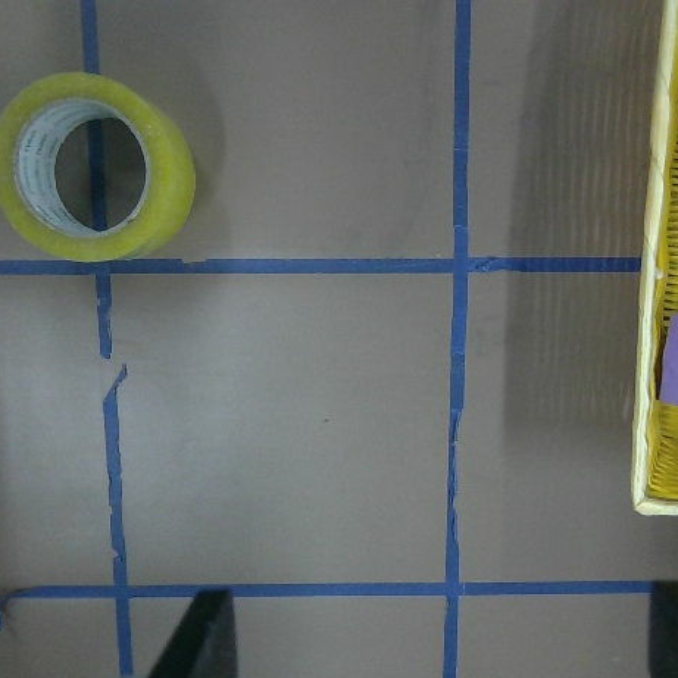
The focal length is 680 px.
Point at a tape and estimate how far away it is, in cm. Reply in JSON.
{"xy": [62, 102], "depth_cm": 40.1}
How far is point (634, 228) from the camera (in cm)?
46.3
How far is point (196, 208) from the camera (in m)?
0.46
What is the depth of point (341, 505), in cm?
48.9
